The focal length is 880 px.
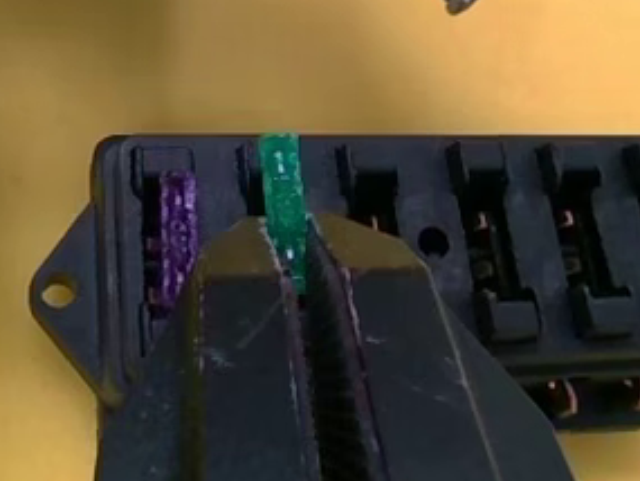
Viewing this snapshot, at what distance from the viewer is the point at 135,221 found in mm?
125

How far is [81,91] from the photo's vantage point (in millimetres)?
153

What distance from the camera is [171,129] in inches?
6.13

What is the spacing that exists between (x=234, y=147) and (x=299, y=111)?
37 mm

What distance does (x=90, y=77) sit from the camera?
154 millimetres

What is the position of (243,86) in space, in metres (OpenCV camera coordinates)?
(-0.014, -0.029, 0.163)

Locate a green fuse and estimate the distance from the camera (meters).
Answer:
(279, 189), 0.113 meters

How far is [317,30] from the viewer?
0.562 ft

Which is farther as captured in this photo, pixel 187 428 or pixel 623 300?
pixel 623 300

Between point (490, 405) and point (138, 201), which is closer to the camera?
point (490, 405)

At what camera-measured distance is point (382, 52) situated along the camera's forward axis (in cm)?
17.4

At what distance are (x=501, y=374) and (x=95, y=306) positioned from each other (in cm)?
7.7

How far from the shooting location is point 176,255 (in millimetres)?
123

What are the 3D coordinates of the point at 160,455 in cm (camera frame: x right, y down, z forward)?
(-1.2, 1.6, 6.5)

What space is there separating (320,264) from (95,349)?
5.7 cm

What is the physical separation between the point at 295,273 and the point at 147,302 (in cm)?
3.1

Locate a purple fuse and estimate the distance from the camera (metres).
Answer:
[171, 237], 0.123 metres

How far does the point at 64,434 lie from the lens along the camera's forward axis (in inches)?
5.28

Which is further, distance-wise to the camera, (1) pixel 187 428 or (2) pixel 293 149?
(2) pixel 293 149
